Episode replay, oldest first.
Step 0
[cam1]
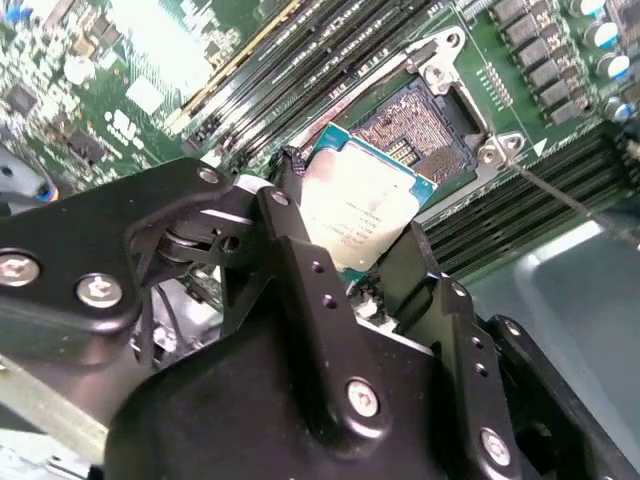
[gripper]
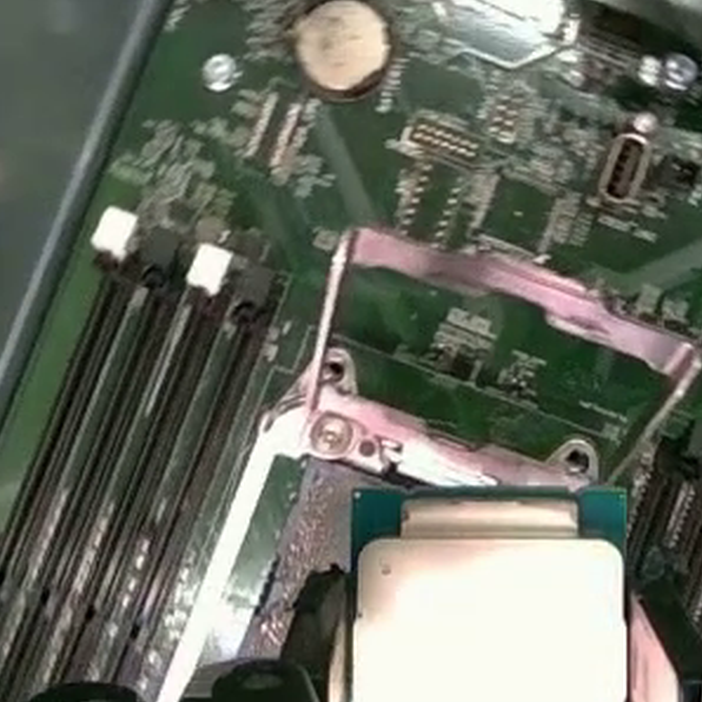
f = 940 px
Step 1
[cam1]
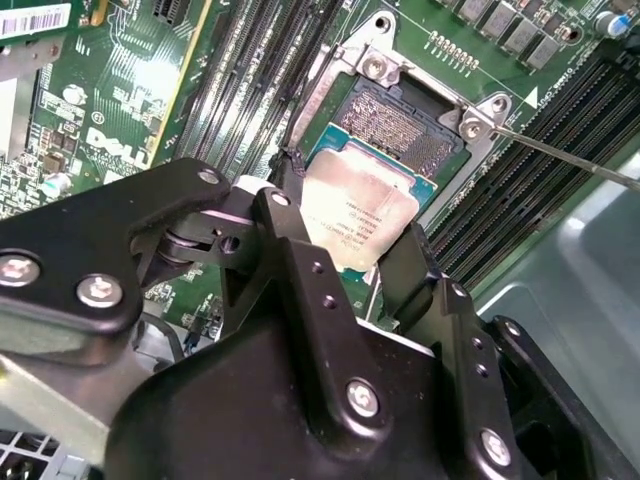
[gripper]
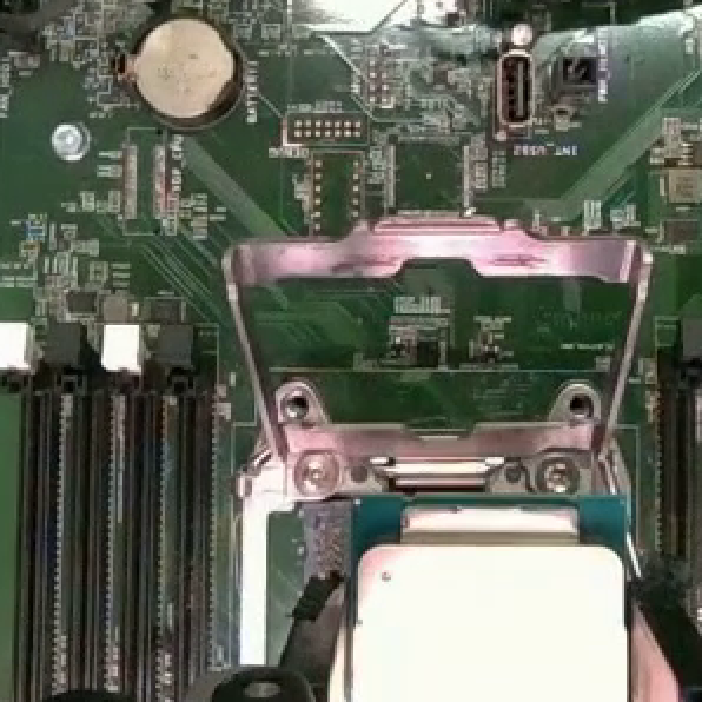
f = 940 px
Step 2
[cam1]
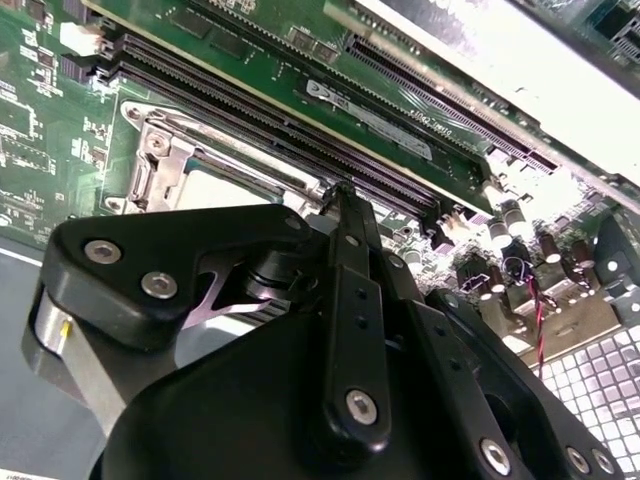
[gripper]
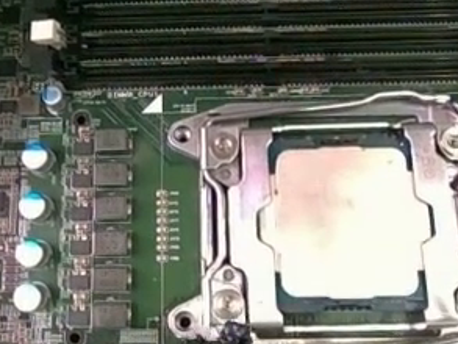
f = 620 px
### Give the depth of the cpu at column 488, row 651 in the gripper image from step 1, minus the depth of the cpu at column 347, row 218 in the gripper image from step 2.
-1.3 inches

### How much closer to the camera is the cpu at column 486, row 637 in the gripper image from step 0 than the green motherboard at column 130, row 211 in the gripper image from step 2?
1.7 inches

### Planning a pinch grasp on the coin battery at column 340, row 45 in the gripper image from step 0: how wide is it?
0.8 inches

